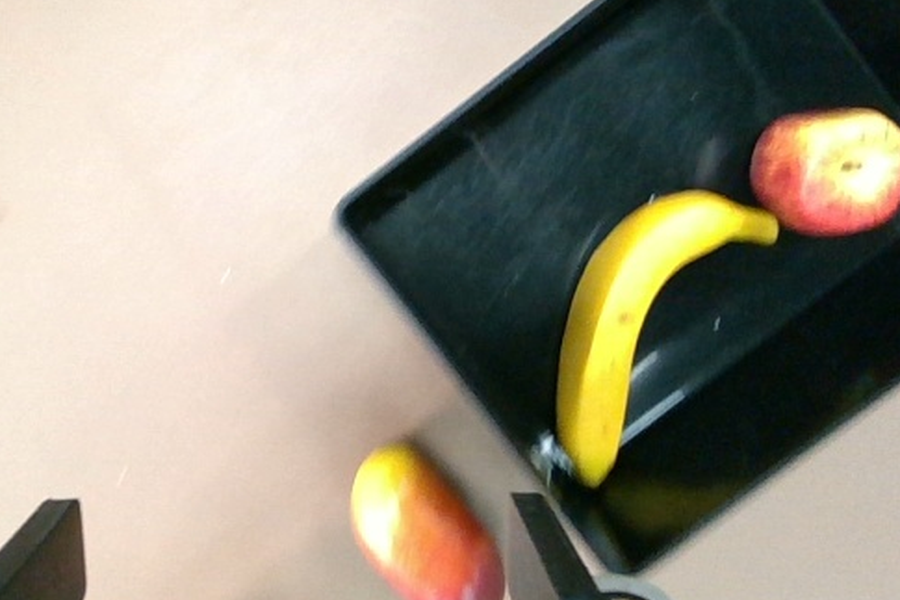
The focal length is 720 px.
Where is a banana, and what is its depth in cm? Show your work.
Position in the image: (620, 326)
Endpoints: (556, 424), (721, 195)
Size in pixels = sqrt((721 - 556)^2 + (424 - 195)^2) = 282 px
Actual size ≈ 16.8 cm
Depth = focal length * actual size / size in pixels = 720 * 16.8 / 282 = 42.9 cm
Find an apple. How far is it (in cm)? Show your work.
Position in the image: (832, 171)
Endpoints: (830, 110), (830, 236)
Size in pixels = 236 - 110 = 126 px
Actual size ≈ 6.9 cm
Depth = focal length * actual size / size in pixels = 720 * 6.9 / 126 = 39.4 cm
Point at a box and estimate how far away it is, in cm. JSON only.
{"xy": [488, 221], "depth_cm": 44.5}
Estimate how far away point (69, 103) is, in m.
0.443
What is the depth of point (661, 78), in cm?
43.8
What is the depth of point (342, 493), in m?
0.458
